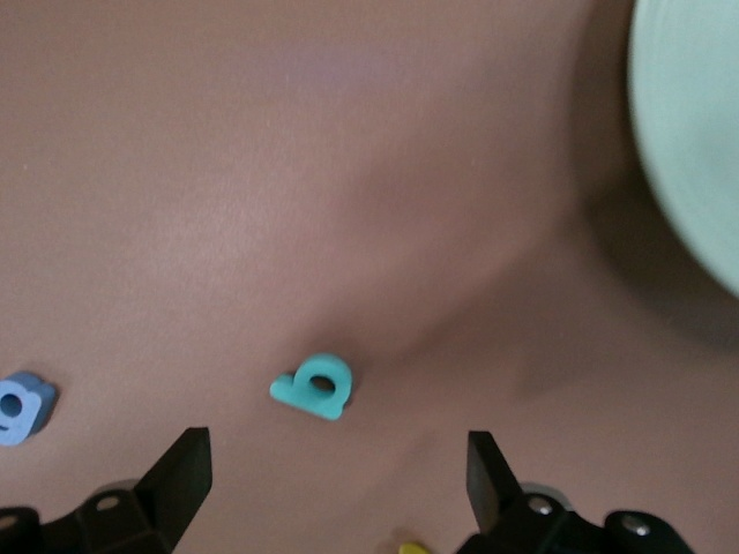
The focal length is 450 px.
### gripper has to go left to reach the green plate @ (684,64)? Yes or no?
No.

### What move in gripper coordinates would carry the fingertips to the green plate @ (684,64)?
Right 12.0 cm, up 13.5 cm, forward 0.5 cm.

